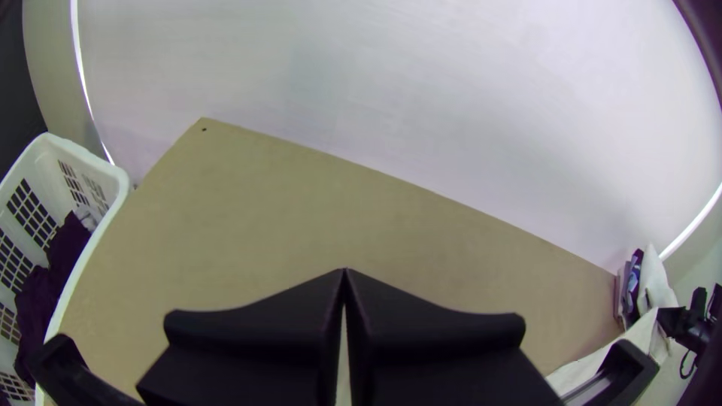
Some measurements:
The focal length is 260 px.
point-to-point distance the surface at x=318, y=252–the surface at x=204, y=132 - 23 centimetres
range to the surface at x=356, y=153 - 40 centimetres
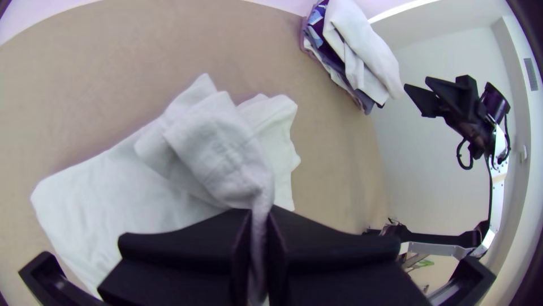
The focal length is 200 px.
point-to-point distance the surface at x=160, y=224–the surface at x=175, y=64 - 21 centimetres
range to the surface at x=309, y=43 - 38 centimetres
